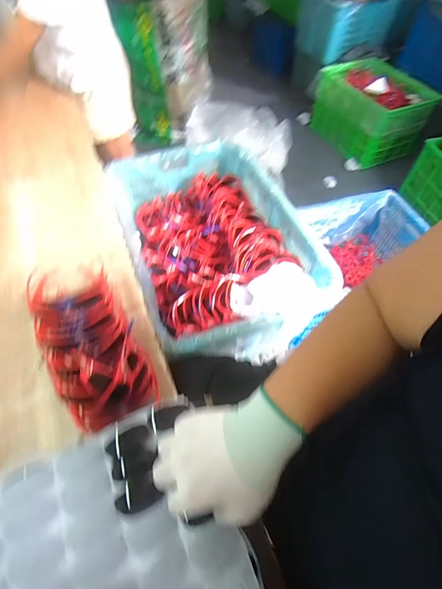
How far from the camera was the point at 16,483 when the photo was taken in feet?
1.147

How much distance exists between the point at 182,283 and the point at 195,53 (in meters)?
1.753

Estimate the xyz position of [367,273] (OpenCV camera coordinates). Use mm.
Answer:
(715, -102, 1488)

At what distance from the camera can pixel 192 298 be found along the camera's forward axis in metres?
0.756

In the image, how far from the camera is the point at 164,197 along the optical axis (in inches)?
41.06

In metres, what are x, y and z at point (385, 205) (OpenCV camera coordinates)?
(0.778, -0.424, 1.439)

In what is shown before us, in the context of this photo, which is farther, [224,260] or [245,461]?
[224,260]

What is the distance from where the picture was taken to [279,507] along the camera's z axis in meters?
0.453

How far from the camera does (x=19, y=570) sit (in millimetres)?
305

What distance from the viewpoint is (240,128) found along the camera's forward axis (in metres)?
1.582

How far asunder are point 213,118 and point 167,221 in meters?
0.881

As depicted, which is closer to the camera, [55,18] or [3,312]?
[3,312]

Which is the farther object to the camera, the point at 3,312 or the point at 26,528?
the point at 3,312

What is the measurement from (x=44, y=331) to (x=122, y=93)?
1.119 metres

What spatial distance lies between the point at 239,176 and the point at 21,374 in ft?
2.690

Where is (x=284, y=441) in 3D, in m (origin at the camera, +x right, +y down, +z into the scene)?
(0.058, 0.134, 0.277)

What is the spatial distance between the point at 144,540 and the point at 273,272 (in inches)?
23.00

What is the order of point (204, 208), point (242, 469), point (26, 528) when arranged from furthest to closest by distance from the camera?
point (204, 208) → point (26, 528) → point (242, 469)

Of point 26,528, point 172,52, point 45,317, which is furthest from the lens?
point 172,52

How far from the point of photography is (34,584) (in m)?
0.300

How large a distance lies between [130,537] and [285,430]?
0.701ft

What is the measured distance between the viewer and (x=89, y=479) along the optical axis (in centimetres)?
35.5

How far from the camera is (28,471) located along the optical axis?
0.359 metres
